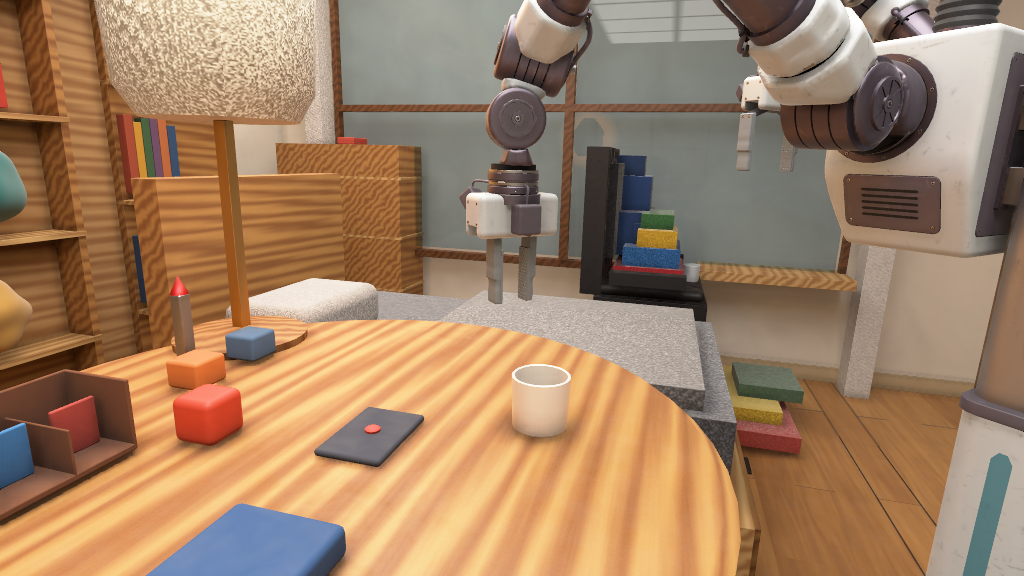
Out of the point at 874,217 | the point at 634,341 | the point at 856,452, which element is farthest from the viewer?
the point at 856,452

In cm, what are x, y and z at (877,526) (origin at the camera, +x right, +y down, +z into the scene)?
(124.2, 81.0, 186.7)

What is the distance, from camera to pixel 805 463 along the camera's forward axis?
2.253m

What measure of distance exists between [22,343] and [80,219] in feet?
1.707

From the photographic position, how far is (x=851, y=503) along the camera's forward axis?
1.991 m

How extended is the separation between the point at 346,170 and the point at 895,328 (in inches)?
126.29

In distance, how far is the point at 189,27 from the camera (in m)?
0.810

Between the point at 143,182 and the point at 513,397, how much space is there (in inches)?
61.64

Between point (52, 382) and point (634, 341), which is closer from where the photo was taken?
point (52, 382)

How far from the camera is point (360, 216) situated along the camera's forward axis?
3.314m

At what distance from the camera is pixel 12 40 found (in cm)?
200.0

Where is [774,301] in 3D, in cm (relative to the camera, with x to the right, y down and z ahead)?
(148.4, 7.6, 310.6)

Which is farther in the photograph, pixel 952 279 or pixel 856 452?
pixel 952 279

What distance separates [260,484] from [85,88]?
2.446 meters

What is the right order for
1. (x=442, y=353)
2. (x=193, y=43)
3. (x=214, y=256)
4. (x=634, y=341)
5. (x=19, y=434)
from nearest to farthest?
(x=19, y=434)
(x=193, y=43)
(x=442, y=353)
(x=634, y=341)
(x=214, y=256)

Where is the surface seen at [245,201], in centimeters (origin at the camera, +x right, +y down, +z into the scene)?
(-99.3, -32.2, 204.8)

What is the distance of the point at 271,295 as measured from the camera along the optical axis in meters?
1.847

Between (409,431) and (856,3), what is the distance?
1031 mm

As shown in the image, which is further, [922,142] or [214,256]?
[214,256]

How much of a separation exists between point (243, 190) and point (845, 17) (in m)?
1.994

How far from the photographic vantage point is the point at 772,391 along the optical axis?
2484mm

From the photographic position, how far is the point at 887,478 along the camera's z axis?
215.8cm

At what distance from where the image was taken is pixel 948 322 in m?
2.893
